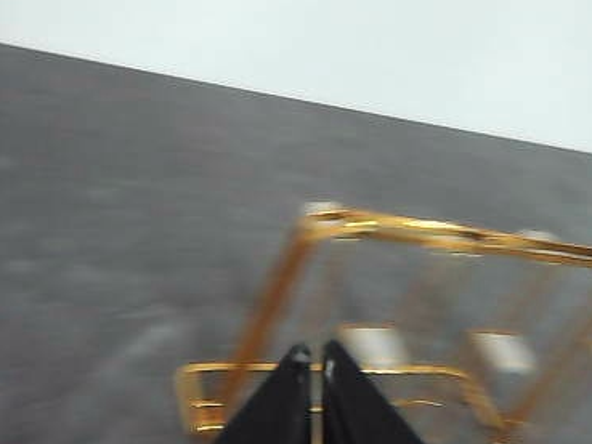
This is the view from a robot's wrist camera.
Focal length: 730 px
Estimate the camera's range to the spot at column 433, row 289. Measure in cm. Round it. Digits only. -> 67
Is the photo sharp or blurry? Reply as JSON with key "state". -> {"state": "blurry"}
Tell me which of the spot at column 87, row 98 and the spot at column 560, row 367 is more distant from the lens. -> spot at column 87, row 98
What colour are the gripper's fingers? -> Black
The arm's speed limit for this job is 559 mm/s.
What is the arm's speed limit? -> 559 mm/s
Measure the spot at column 183, row 244 to the spot at column 433, row 289, straight line. Measure in cm. Round it. Digits only. -> 24
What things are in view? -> A gold wire rack with small white pieces, a dark gripper, a grey surface and a white area behind it.
